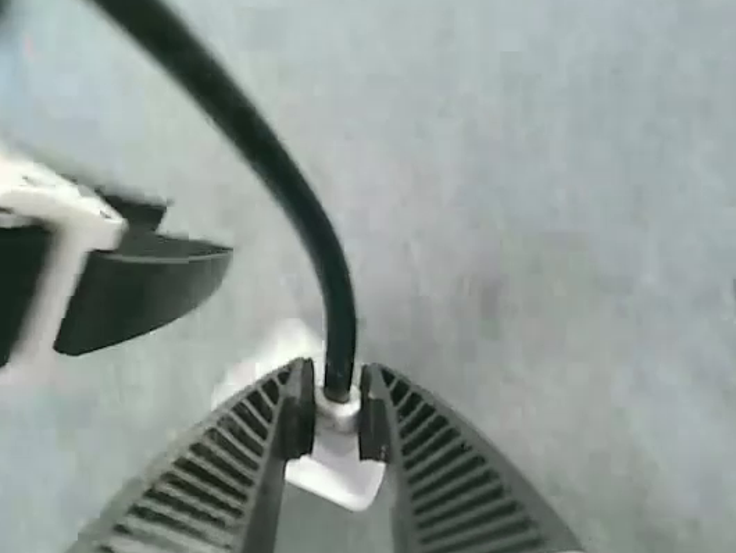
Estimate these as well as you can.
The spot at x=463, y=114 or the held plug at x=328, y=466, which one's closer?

held plug at x=328, y=466

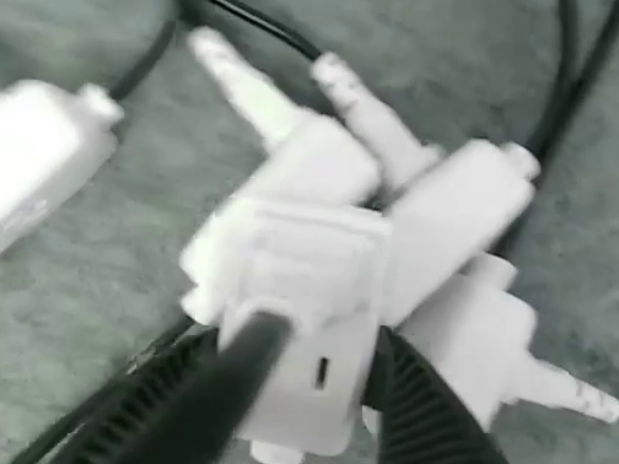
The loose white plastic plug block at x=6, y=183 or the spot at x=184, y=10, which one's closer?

loose white plastic plug block at x=6, y=183

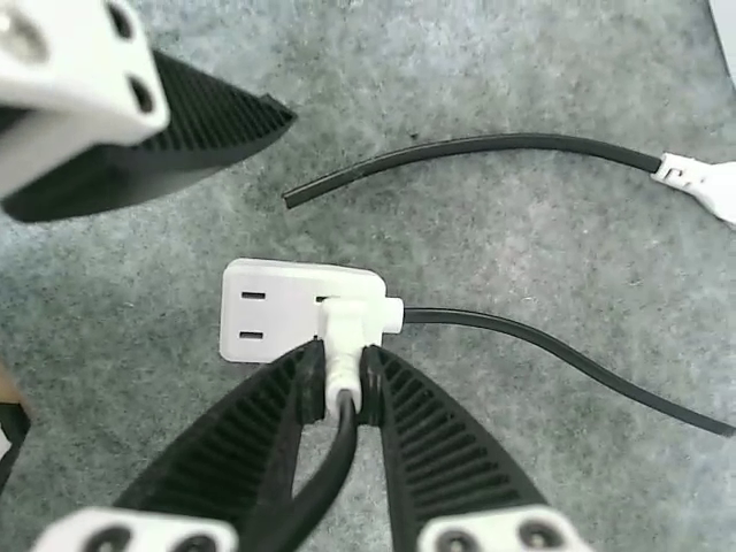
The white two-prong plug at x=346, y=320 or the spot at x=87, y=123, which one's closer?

spot at x=87, y=123

